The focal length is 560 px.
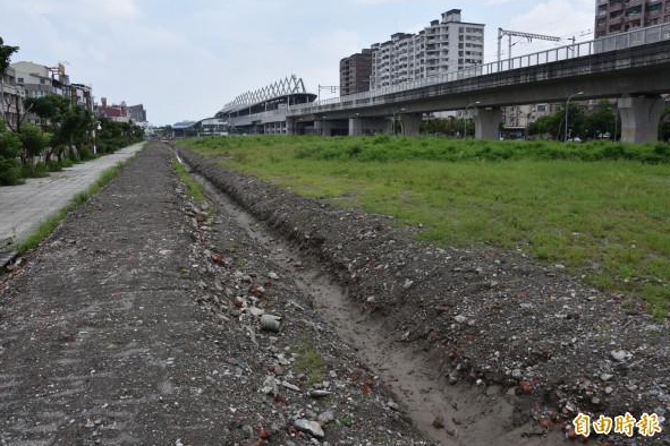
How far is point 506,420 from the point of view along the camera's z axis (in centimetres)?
685

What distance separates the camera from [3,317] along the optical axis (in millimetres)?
8186

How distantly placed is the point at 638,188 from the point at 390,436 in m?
15.1

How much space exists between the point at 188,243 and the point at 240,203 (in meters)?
13.8

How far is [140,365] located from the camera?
629 centimetres

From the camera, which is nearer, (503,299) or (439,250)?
(503,299)

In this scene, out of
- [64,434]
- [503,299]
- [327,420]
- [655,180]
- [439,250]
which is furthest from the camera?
[655,180]

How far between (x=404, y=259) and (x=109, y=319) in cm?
611

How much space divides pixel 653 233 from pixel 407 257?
504 cm

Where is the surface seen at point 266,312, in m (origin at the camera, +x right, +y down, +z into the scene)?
(-1.17, 1.56, 9.74)

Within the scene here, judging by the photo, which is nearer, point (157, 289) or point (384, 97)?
point (157, 289)

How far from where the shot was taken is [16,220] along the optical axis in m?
18.8

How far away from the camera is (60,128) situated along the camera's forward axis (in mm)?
46181

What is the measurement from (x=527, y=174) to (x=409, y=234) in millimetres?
11111

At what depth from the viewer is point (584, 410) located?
6230 millimetres

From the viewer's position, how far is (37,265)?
36.3 ft

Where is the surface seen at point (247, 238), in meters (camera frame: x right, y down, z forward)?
(-2.69, 0.47, 17.34)

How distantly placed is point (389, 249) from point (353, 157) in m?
24.5

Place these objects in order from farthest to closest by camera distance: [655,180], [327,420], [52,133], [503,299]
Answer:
[52,133], [655,180], [503,299], [327,420]

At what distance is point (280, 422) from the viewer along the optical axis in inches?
226

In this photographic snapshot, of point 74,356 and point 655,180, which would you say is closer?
point 74,356

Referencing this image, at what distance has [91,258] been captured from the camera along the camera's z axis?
1129 centimetres

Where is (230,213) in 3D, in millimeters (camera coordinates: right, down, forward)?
(-4519, -418, 24417)
